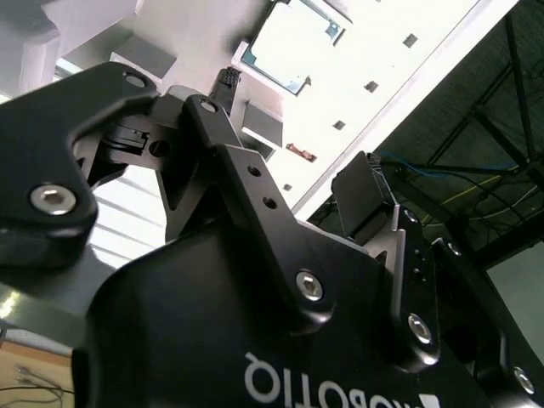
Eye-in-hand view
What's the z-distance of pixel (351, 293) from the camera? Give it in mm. Approximately 86 mm.
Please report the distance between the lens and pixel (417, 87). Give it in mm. Approximately 259 mm.
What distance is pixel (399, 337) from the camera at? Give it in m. Approximately 0.074 m.
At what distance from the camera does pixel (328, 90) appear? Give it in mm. Approximately 264 mm.
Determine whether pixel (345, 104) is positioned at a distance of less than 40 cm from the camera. Yes.
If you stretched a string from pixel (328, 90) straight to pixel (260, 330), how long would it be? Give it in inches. Approximately 9.2 in.
